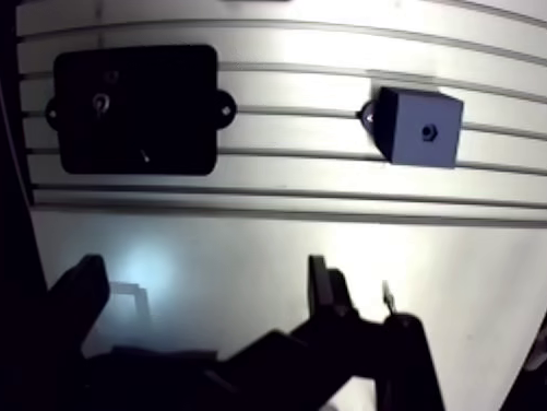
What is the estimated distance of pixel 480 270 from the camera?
53.7 centimetres

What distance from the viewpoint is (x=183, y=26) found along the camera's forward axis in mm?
436

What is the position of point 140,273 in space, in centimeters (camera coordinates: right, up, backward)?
(-18.0, -9.1, -54.0)

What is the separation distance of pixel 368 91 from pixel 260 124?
0.428ft

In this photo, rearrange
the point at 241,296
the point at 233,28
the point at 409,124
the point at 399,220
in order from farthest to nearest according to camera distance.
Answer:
1. the point at 241,296
2. the point at 399,220
3. the point at 233,28
4. the point at 409,124

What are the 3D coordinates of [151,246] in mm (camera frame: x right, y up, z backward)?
(-158, -52, -524)

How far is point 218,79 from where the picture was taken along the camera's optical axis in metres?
0.458

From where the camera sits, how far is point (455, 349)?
0.592 m

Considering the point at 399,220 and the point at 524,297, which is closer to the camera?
the point at 399,220

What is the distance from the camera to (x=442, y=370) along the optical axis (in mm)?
610

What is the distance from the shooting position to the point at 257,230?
51.5 centimetres

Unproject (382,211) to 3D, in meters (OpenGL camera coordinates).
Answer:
(0.138, -0.007, -0.519)

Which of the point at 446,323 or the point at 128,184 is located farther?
the point at 446,323

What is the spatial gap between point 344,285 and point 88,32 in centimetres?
44.7

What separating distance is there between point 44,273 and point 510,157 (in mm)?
672

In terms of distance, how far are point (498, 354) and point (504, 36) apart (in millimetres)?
501

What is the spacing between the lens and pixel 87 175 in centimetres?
49.9

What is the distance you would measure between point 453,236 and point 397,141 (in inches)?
7.40

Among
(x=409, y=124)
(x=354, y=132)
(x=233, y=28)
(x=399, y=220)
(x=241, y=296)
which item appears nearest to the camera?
(x=409, y=124)

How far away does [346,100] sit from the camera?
0.465m

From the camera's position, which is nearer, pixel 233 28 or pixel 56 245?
pixel 233 28

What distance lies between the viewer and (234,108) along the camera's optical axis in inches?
18.19

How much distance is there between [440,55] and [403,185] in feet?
0.550
